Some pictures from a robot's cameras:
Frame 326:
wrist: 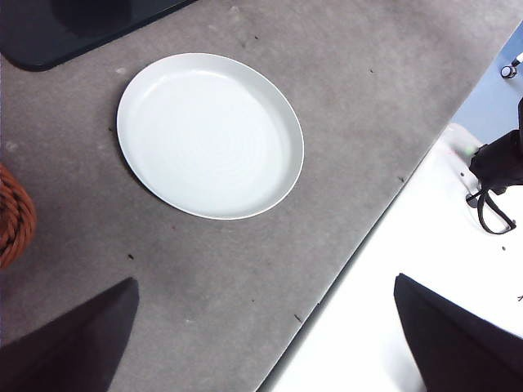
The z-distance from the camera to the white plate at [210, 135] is 38.3cm.
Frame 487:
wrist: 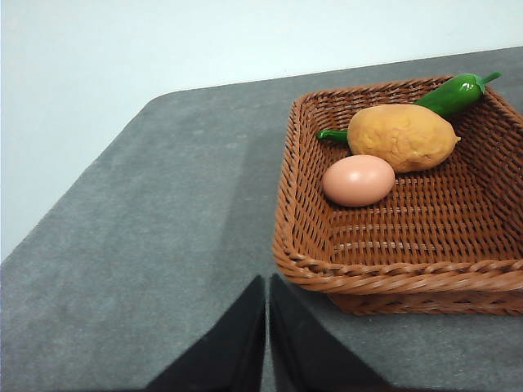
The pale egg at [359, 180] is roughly 5.8cm across.
